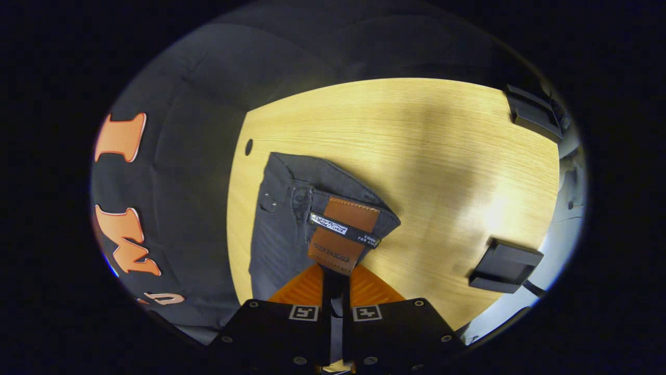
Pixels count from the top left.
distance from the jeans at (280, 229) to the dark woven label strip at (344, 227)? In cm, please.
~20 centimeters
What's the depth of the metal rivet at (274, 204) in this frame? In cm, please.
~30 centimeters
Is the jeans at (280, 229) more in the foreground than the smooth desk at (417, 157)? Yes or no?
No
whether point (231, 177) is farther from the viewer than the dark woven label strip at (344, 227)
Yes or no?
Yes
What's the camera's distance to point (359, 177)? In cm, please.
~21 centimeters
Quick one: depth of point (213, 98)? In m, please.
~0.37 meters
